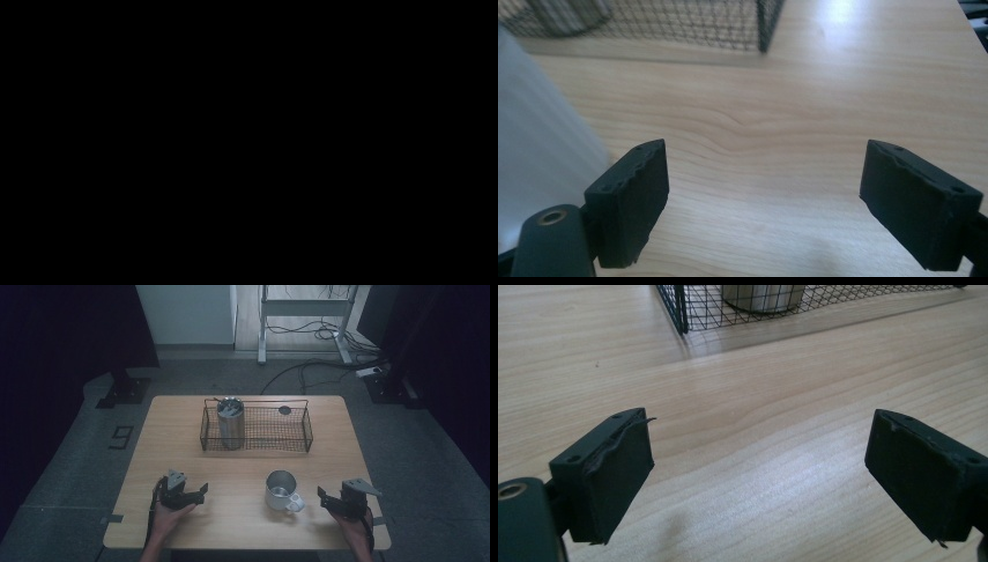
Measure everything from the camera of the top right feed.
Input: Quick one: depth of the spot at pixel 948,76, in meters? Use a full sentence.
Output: Looking through the camera, the spot at pixel 948,76 is about 0.205 m away.
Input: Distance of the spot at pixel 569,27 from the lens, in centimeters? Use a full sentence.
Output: Measured from the camera, the spot at pixel 569,27 is 30.4 cm away.
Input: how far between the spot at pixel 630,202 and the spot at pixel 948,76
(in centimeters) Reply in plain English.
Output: Straight-line distance, the spot at pixel 630,202 to the spot at pixel 948,76: 25.2 cm.
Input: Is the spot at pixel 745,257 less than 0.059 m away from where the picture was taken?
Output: no
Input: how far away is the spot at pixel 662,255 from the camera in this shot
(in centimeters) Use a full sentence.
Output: In this image, the depth of the spot at pixel 662,255 is roughly 14.5 cm.
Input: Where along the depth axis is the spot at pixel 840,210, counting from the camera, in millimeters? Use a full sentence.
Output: Measured from the camera, the spot at pixel 840,210 is 151 mm away.
